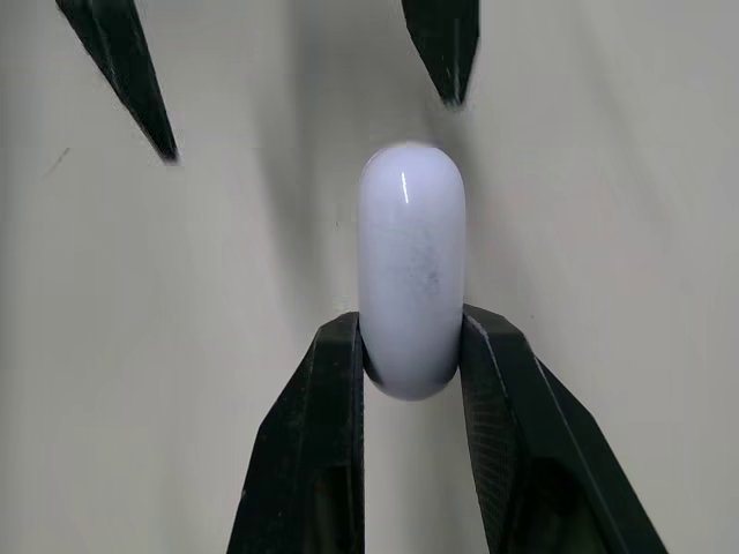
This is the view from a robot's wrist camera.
The distance between the lens and the earbud case located at [411, 266] is 8 centimeters.
The width of the earbud case located at [411, 266] is 2 centimeters.
Lengthwise, the earbud case located at [411, 266] comes in at around 5 centimeters.
